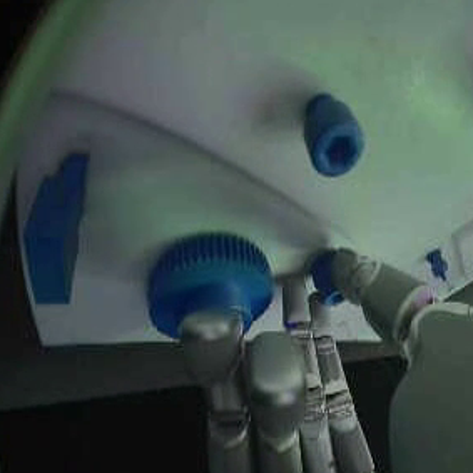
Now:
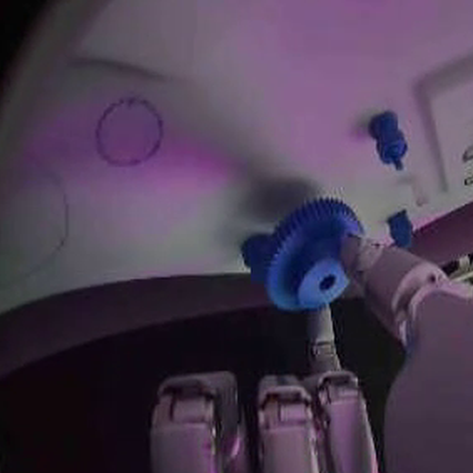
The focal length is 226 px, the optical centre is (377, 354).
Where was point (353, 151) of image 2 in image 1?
[415, 265]
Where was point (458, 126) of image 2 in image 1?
out of view
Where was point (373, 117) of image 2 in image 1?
[429, 248]
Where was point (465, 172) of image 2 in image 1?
out of view
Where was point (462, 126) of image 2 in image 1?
out of view
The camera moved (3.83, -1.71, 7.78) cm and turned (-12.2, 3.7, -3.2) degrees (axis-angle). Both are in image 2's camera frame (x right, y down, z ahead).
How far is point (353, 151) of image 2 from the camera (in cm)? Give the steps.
Match in image 1: (415, 265)
Lens distortion: too large to triangulate
Depth by eye ≈ 9.7 cm
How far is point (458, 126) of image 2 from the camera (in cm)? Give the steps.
Match in image 1: out of view, so can't triangulate
Depth by eye ≈ 9.0 cm
